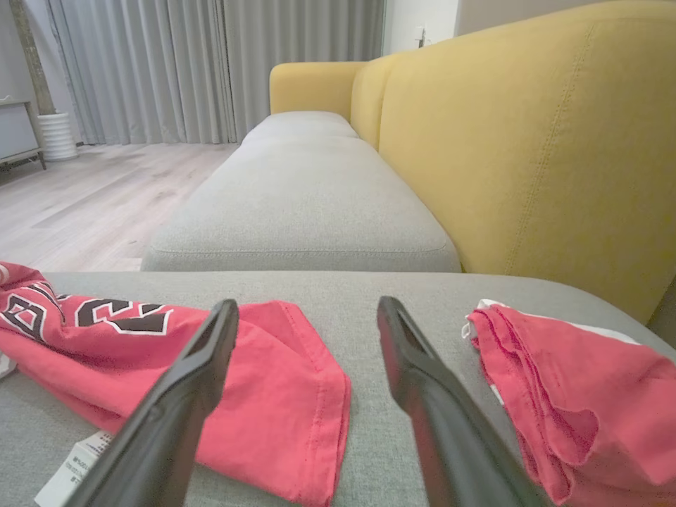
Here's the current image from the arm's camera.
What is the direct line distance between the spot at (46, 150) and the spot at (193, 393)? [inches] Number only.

143.1

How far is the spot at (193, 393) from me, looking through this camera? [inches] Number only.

2.8

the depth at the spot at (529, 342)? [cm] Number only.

22.9

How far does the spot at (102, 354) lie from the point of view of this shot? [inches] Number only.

8.7

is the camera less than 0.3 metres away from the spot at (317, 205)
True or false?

false

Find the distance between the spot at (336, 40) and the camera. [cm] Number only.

335.9

